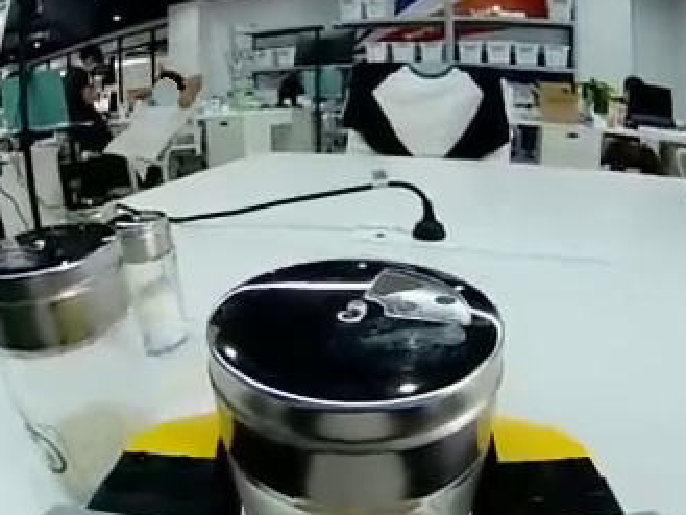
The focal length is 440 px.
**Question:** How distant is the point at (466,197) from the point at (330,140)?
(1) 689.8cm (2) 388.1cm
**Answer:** 2

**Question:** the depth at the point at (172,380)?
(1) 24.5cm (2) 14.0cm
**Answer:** 1

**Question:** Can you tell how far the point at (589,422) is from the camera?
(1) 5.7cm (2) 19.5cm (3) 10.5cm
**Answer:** 2

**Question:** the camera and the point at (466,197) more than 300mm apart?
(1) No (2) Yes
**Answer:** 2

